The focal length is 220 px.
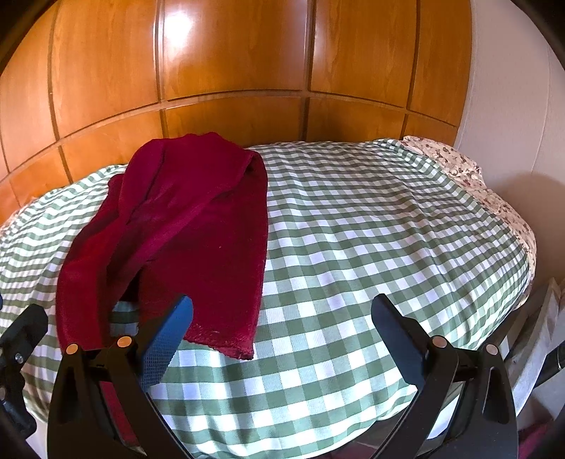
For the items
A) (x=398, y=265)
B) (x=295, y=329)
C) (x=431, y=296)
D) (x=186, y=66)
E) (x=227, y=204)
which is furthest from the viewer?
(x=186, y=66)

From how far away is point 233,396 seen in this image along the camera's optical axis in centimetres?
13.2

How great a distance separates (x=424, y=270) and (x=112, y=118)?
75.9 centimetres

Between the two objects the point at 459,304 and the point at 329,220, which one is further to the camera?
the point at 329,220

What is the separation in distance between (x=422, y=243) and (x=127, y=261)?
0.347 meters

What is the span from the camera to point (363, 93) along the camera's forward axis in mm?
527

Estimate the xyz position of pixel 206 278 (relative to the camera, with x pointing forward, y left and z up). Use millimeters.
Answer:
(175, 64, -35)

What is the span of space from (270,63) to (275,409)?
65.1 centimetres

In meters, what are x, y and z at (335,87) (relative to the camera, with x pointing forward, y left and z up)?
(0.506, -0.151, 0.428)

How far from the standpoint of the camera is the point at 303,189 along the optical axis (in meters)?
0.356

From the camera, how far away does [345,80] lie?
492 millimetres

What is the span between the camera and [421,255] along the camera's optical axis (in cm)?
24.5

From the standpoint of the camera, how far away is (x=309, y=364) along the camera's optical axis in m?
0.154

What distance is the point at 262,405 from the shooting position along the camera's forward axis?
0.130 meters

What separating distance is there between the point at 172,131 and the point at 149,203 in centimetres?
36.6

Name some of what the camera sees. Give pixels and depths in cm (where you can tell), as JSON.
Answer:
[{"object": "pale wall", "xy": [512, 88]}, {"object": "cover", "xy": [371, 240], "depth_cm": 26.5}, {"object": "floral sheet", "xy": [459, 166], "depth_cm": 52.5}]

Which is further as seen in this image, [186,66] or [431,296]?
[186,66]

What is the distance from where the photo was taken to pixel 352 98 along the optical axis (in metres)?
0.536
